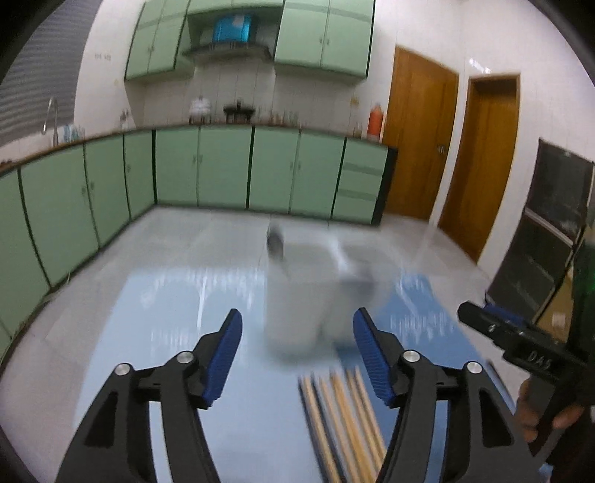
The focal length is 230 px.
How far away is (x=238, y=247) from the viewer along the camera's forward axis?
1.445m

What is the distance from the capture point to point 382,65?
1633 mm

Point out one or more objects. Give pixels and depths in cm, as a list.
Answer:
- blurred pale grey utensil holder (298, 294): 21.6 cm
- blue table mat (179, 334): 25.2 cm

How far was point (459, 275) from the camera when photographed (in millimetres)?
1518

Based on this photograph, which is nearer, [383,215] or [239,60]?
[239,60]

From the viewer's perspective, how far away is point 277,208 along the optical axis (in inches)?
75.92

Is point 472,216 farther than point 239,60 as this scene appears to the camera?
Yes

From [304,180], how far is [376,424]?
1.794 m

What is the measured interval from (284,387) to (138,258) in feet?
4.474

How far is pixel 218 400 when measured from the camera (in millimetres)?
191

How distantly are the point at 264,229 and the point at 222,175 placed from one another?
60.9 centimetres

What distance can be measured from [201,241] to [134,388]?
150.8 cm

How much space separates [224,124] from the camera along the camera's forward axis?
60.92 inches

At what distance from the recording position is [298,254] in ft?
0.810

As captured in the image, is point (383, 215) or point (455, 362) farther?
point (383, 215)

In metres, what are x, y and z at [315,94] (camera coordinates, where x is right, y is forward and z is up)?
(0.182, 1.849, 1.556)

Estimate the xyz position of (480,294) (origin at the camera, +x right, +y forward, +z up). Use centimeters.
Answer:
(140.8, 131.1, -32.3)

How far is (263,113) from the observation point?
5.309 ft
